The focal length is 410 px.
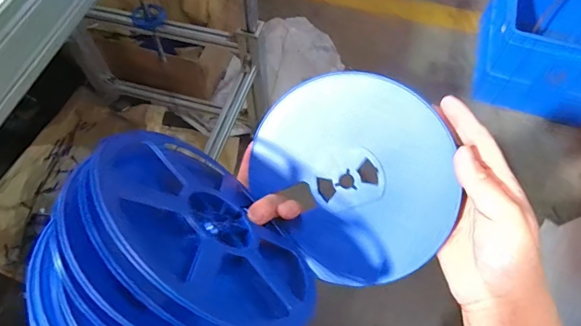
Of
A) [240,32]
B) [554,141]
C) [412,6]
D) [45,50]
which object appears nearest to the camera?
[45,50]

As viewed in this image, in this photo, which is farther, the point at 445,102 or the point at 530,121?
the point at 530,121

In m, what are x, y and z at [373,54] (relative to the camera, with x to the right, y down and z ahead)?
(0.419, -0.547, 2.036)

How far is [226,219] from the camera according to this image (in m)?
0.286

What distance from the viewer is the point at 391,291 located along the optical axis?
1.350m

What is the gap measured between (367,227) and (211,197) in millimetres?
132

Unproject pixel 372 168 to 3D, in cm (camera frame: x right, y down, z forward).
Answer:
(6.6, 0.4, 32.9)

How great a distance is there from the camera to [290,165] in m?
0.351

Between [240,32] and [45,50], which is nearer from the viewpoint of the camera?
[45,50]

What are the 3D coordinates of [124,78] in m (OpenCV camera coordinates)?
(-0.646, -0.329, 1.585)

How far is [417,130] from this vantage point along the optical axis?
12.22 inches

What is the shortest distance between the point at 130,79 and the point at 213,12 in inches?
18.02

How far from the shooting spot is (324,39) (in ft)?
6.146

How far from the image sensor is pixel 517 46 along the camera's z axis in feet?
4.843

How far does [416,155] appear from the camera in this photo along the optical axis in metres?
0.313

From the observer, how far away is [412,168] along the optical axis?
314 mm

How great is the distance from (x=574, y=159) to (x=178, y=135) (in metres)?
1.496

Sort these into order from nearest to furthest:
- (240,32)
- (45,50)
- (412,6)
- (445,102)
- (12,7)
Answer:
1. (445,102)
2. (12,7)
3. (45,50)
4. (240,32)
5. (412,6)

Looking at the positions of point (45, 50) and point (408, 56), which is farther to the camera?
point (408, 56)

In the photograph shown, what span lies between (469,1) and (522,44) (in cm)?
65.9

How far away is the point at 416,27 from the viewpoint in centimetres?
193.7

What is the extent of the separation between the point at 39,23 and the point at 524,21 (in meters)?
2.186

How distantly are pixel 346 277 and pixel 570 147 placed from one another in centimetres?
154.1
